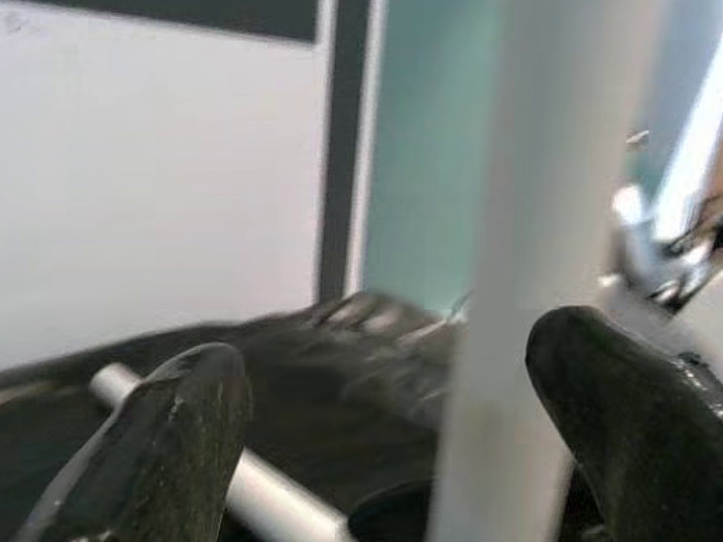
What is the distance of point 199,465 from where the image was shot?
0.073m

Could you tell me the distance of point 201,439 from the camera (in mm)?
74

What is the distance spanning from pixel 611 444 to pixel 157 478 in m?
0.059

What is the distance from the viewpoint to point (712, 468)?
6.3cm

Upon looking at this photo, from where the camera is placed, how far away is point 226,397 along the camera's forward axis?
85 millimetres

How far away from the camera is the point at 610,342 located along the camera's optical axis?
0.085m

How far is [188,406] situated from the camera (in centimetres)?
7.4

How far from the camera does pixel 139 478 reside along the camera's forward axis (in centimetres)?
6.0

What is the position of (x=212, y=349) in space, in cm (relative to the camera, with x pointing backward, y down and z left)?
(-9.2, 1.3, 2.4)

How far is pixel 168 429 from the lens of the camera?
68 mm

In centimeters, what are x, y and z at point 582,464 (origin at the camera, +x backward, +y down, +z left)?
(-8.6, 2.9, -3.3)

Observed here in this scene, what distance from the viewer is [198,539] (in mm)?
70

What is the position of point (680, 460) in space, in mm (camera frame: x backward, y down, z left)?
(-66, 22, -37)
